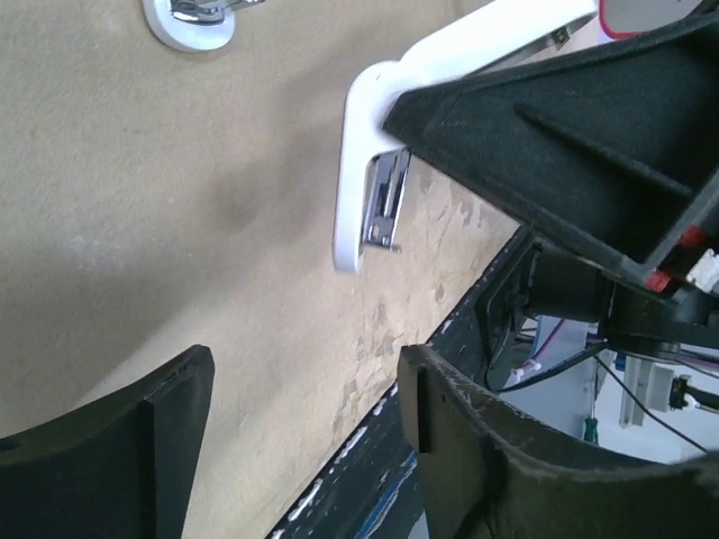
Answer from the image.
Question: Range to the spot at 390,160?
a. 15.1 cm b. 105.5 cm c. 55.2 cm d. 28.9 cm
Answer: a

Question: checking depth order, the spot at 673,85 or the spot at 455,224 nearer the camera?
a. the spot at 673,85 b. the spot at 455,224
Answer: a

Question: Give me the depth of the spot at 45,73.
a. 5.8 cm b. 12.2 cm
Answer: b

Question: Is the spot at 246,29 out past 7 cm from the camera?
a. No b. Yes
Answer: b

Question: Is the distance from the camera to the spot at 287,492 smaller than the distance from the camera to the spot at 370,149?
a. No b. Yes
Answer: a

Question: So how far is the spot at 390,160 from the spot at 370,149?
Answer: 0.9 cm.

Question: In the actual world, the spot at 45,73 is how far from the spot at 673,85?
a. 4.3 cm b. 16.2 cm c. 8.4 cm d. 31.4 cm
Answer: b

Question: How far would I have to move to get from the spot at 246,29 to the spot at 287,492 in a straight line?
a. 41.4 cm b. 20.1 cm
Answer: b

